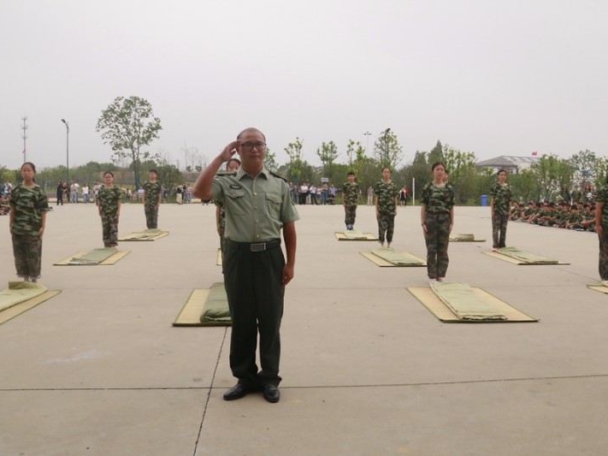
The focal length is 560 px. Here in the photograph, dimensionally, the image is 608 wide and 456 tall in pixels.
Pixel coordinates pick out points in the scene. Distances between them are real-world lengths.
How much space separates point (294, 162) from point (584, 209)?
1469 inches

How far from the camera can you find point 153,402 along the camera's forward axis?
3.69m

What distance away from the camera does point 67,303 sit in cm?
679

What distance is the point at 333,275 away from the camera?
892 centimetres

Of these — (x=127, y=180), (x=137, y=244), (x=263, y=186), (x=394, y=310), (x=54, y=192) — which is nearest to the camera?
(x=263, y=186)

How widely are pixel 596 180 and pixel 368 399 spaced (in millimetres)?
43995

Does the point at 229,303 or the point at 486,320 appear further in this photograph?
the point at 486,320

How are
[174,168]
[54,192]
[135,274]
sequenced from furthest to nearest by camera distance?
1. [54,192]
2. [174,168]
3. [135,274]

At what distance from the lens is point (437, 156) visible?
63.6 meters

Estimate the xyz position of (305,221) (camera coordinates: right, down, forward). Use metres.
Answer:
(0.07, -0.26, 21.66)

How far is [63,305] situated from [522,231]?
1542 cm

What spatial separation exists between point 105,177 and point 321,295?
22.7 ft

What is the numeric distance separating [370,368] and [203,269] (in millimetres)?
5503

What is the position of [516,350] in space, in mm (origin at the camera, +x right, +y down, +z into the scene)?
(1863, 1070, 4902)

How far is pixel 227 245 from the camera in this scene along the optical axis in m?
3.84

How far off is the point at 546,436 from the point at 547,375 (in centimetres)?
114

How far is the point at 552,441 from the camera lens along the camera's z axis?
3.16 m

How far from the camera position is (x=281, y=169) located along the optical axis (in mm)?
62006

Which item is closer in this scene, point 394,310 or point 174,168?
point 394,310

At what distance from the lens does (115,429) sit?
10.8 ft

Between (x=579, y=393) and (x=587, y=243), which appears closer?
(x=579, y=393)

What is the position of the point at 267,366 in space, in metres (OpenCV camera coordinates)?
(-0.25, 0.95, 3.85)

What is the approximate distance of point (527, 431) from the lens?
329 cm
